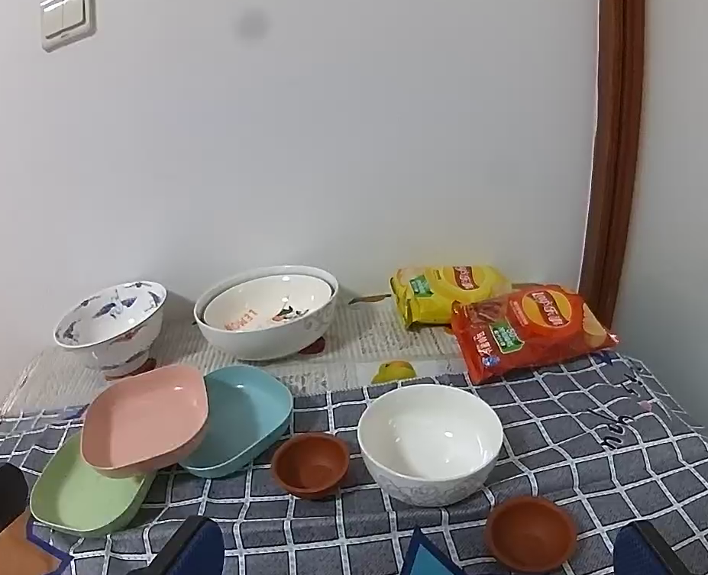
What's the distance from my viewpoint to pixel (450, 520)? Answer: 34.6 centimetres, roughly.
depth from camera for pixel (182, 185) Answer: Close to 66.5 centimetres.
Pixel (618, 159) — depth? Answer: The camera is 65.5 centimetres from pixel (618, 159).
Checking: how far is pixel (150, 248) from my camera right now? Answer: 69.4 centimetres from the camera.
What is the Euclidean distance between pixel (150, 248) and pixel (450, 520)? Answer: Somewhere around 59.0 centimetres.
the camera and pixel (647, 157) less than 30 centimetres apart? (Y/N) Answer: N
